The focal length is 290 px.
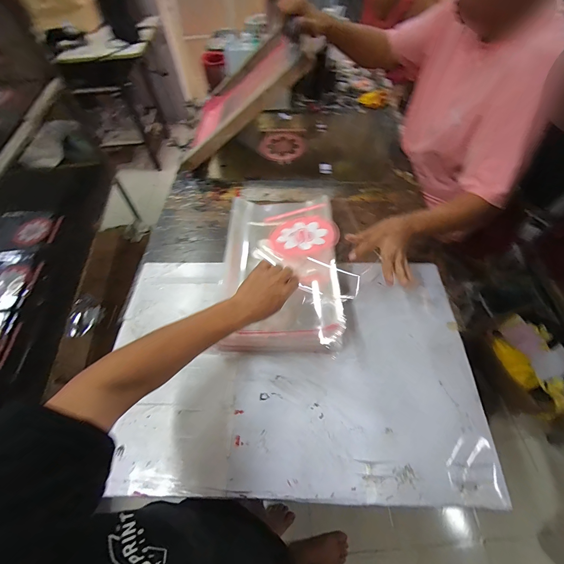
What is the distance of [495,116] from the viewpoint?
2.053 feet

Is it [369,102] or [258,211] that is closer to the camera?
[258,211]

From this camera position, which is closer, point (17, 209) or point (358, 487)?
point (358, 487)

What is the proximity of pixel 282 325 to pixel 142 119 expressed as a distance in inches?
90.23

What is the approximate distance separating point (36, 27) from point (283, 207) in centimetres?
217.7

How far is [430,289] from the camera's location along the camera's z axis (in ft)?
2.146

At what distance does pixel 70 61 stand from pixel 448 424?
2.456m

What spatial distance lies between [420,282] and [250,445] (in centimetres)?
49.8

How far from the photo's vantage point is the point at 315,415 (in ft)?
1.658

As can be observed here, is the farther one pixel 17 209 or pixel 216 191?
pixel 17 209

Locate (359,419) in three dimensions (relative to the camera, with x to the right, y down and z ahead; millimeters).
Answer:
(135, 241, 501)

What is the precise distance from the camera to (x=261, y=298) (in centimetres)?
48.7

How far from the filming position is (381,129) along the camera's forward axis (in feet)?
3.744

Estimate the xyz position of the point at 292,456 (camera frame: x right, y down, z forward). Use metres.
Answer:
(0.018, 0.288, 0.474)

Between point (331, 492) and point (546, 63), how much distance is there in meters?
0.872

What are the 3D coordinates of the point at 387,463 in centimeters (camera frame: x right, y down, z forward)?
(17.1, 29.6, 46.6)

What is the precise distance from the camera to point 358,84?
1230 millimetres

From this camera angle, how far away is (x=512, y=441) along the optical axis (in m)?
1.181

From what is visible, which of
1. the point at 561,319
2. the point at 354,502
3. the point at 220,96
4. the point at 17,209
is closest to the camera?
the point at 354,502

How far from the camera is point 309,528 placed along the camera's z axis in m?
1.064

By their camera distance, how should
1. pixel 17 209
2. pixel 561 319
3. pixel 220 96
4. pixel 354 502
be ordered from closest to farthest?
1. pixel 354 502
2. pixel 220 96
3. pixel 561 319
4. pixel 17 209

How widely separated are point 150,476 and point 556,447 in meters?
1.491

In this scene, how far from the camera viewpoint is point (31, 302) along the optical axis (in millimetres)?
1097
